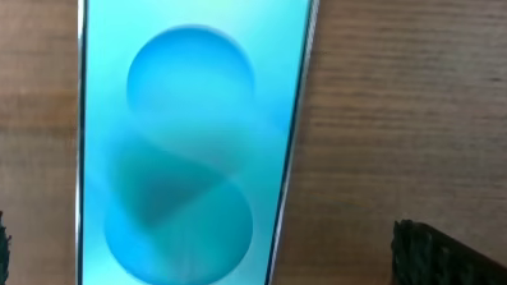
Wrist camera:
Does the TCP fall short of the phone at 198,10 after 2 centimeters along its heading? Yes
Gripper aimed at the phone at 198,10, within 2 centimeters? No
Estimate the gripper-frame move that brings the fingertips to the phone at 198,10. Left 0.2 centimeters; up 4.0 centimeters; forward 5.3 centimeters
